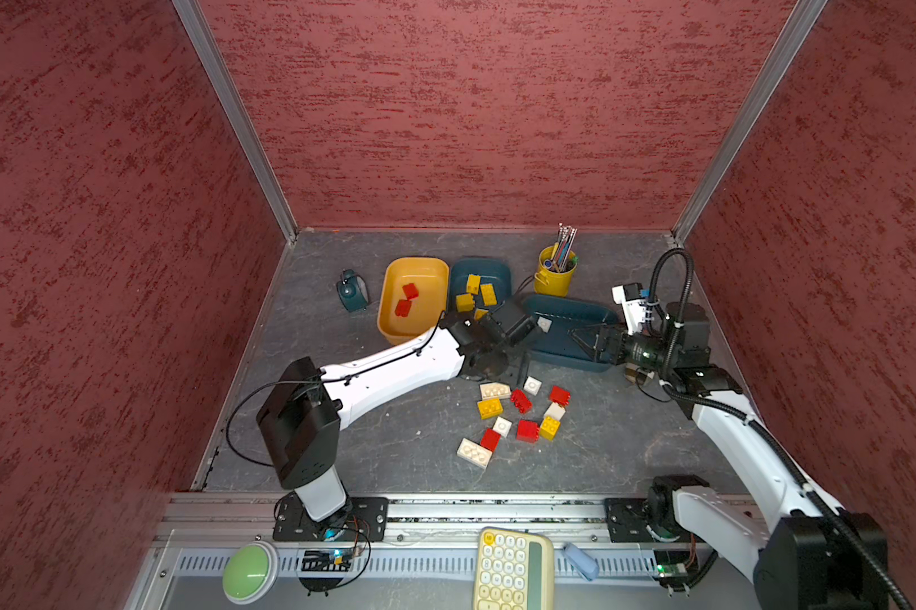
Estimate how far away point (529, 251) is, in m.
1.21
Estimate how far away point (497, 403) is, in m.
0.89
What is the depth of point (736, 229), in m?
1.04
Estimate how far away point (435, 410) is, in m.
0.89
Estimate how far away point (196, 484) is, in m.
0.84
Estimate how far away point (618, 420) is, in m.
0.88
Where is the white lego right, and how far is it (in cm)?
(555, 410), 88.3 cm
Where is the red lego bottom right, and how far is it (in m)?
(526, 430), 0.861 m
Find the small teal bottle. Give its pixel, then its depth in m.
(353, 288), 1.006 m
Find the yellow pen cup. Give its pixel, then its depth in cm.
(553, 277), 101.9 cm
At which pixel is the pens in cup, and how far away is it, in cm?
(567, 235), 101.0 cm
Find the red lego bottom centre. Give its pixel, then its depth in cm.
(490, 439), 84.2 cm
